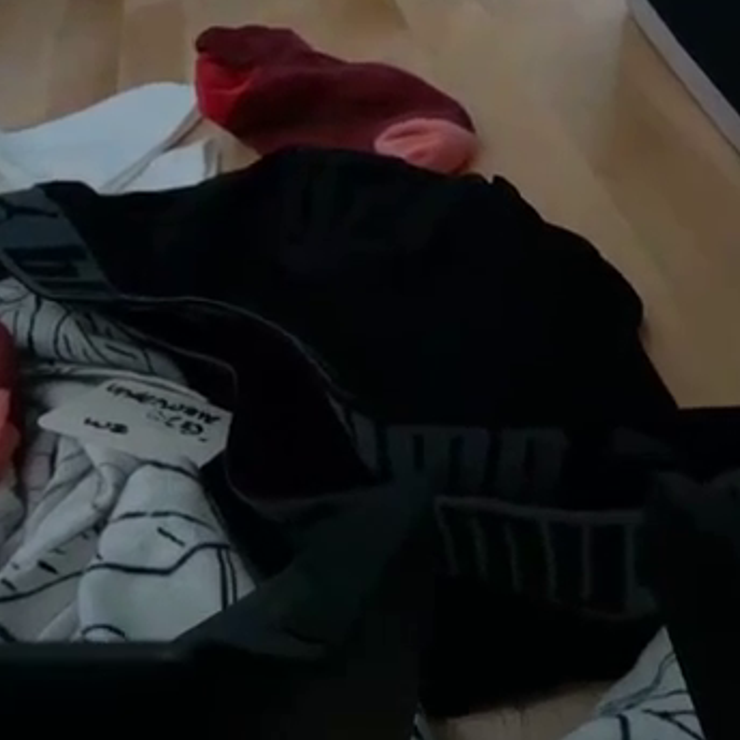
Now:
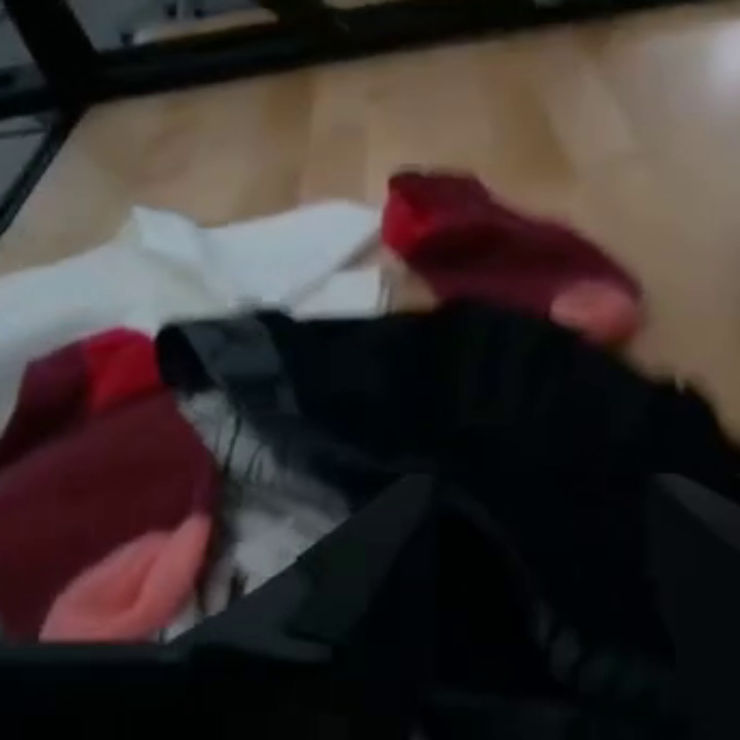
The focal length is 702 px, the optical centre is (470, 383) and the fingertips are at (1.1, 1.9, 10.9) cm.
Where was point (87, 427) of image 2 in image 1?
out of view
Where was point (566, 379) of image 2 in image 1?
[376, 198]
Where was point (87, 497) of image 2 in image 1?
out of view
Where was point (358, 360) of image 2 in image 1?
[167, 222]
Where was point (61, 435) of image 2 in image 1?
out of view
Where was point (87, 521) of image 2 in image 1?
out of view
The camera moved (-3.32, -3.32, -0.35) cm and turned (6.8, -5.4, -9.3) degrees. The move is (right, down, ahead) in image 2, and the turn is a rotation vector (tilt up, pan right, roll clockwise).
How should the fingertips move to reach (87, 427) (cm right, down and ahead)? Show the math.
In image 1: out of view, so can't triangulate
Depth by eye: about 25.0 cm
Right of the camera: about -13.8 cm
Down from the camera: about 1.6 cm
From the fingertips = (right, down, depth) - fingertips = (-13.8, 1.6, 25.0) - (1.1, 1.9, 10.9) = (-14.9, -0.3, 14.1) cm
Would the fingertips close on that exact spot? no
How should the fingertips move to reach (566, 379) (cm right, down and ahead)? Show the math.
In image 1: (376, 198)
Lens distortion: small
With the camera's turn undone = (376, 198) rotated by (-6.8, 5.4, 9.3) degrees = (467, 278)
Parallax in y = 278 - 379 = -101 px
Pixels from centre = 278 - 383 = -105 px
Depth = (focal length * move down - pixels from centre * move ahead) / parallax = (702 * (-3.32) - (-105) * (-0.35)) / (-101) = (-2330.64 - 36.75) / (-101) = -2367.39 / (-101) = 23.4 cm
Right of the camera = (x - centre x) * depth / focal length = (566 - 470) * 23.4 / 702 = 3.2 cm
Down from the camera = (y - centre y) * depth / focal length = (379 - 383) * 23.4 / 702 = -0.1 cm
From the fingertips = (right, down, depth) - fingertips = (3.2, -0.1, 23.4) - (1.1, 1.9, 10.9) = (2.1, -2.0, 12.5) cm
Would the fingertips close on that exact spot? no
